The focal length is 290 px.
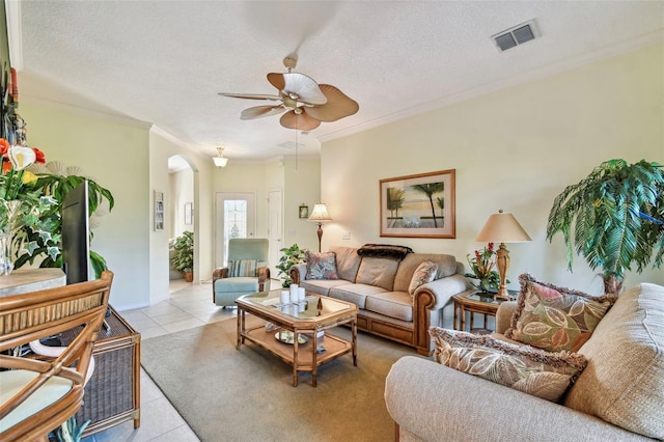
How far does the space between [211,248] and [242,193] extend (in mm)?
1438

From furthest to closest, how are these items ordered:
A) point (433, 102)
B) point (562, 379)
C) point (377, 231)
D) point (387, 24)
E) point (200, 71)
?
point (377, 231)
point (433, 102)
point (200, 71)
point (387, 24)
point (562, 379)

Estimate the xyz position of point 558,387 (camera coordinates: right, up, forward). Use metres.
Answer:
(0.74, -0.55, 0.94)

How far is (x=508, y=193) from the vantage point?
307 cm

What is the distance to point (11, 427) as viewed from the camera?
0.80 meters

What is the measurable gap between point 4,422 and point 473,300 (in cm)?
294

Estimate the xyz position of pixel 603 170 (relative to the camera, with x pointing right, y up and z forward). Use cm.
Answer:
(207, 38, 220)

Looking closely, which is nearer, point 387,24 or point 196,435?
point 196,435

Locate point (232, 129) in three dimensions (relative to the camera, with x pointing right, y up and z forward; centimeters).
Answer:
(-157, 146, 459)

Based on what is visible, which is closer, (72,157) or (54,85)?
(54,85)

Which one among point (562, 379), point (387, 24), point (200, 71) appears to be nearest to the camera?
point (562, 379)

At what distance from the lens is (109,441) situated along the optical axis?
1688mm

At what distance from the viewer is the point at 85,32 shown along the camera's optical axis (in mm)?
2252

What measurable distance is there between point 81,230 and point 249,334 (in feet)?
5.94

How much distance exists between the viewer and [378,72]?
285 centimetres

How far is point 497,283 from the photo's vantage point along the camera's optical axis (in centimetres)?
291

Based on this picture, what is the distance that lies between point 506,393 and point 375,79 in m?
2.89

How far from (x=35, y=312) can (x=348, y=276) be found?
3.47 m

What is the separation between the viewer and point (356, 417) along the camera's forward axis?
1.91m

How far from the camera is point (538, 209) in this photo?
2.89m

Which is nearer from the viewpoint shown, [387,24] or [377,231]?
[387,24]

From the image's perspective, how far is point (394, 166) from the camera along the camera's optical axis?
406cm

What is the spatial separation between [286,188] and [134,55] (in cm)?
390
